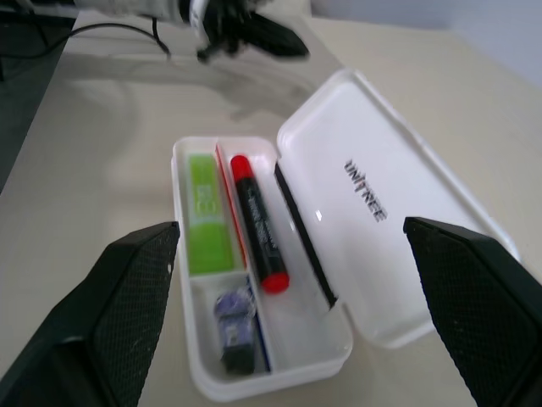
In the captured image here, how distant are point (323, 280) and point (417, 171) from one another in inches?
3.45

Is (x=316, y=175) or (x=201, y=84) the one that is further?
(x=201, y=84)

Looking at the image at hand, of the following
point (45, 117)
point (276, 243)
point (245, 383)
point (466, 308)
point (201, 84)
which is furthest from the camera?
point (201, 84)

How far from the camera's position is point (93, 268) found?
2.60 inches

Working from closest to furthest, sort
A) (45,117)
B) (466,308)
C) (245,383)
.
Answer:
(466,308), (245,383), (45,117)

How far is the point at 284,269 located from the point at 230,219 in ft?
0.181

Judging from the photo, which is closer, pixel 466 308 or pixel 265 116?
pixel 466 308

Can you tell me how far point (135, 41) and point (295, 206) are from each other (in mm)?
313

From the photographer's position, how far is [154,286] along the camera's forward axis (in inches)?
3.15

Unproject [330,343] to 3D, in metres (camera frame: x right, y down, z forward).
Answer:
(0.035, 0.077, 0.183)

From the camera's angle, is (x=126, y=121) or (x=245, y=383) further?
(x=126, y=121)

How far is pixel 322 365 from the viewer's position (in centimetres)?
17.2

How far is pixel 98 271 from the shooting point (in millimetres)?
65

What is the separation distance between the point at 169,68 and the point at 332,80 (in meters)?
0.217

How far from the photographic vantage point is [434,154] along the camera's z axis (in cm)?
17.6

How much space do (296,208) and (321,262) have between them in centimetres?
4.7

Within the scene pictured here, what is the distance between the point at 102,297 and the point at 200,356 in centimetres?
12.7

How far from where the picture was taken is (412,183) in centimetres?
18.1

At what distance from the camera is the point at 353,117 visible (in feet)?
0.742

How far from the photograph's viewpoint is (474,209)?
15.4 cm

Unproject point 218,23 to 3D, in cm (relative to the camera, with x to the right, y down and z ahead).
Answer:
(-4.4, -16.4, 30.1)

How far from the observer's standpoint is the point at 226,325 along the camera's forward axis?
18.2 centimetres

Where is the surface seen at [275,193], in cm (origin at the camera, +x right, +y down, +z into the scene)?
(0.7, -0.8, 26.7)
